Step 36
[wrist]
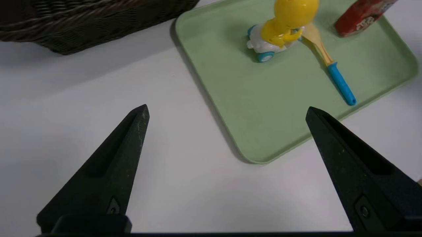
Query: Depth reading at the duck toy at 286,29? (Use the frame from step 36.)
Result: 29.4 centimeters
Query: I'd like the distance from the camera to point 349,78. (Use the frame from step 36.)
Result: 36.0 centimeters
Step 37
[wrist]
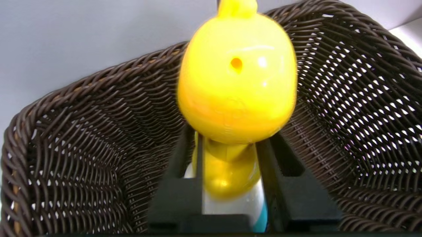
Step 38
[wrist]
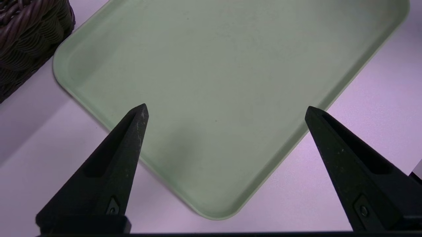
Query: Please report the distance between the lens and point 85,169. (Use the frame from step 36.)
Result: 7.7 centimeters
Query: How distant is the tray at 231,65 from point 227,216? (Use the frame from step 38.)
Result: 17.5 centimeters
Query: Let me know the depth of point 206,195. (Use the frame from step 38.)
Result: 24.3 centimeters
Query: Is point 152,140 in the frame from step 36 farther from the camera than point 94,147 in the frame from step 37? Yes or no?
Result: yes
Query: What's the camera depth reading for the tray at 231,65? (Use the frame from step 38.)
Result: 25.7 centimeters
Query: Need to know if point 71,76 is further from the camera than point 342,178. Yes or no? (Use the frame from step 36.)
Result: yes
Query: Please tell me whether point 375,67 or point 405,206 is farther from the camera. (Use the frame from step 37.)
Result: point 375,67
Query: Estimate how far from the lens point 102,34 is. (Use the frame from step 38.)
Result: 24.8 centimeters
